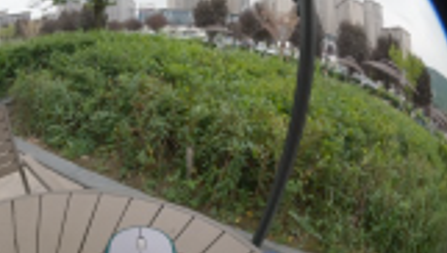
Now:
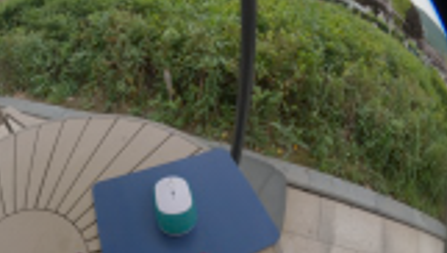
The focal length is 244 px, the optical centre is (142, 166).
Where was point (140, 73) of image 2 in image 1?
[161, 145]
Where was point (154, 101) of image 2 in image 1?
[172, 177]
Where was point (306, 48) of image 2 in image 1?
[329, 137]
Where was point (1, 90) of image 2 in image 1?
[15, 130]
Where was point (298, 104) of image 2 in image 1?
[314, 192]
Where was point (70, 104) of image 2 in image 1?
[84, 163]
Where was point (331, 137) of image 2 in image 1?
[341, 224]
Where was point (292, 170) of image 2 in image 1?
out of view
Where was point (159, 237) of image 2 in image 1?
out of view
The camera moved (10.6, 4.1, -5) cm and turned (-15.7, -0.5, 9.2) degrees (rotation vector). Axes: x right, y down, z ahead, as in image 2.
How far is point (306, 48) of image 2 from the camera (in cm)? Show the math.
Same point in image 1: (329, 137)
Lens distortion: too large to triangulate
Depth ≈ 107.4 cm
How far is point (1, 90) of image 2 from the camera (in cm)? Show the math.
Same point in image 1: (15, 130)
Lens distortion: too large to triangulate
Depth ≈ 254.9 cm
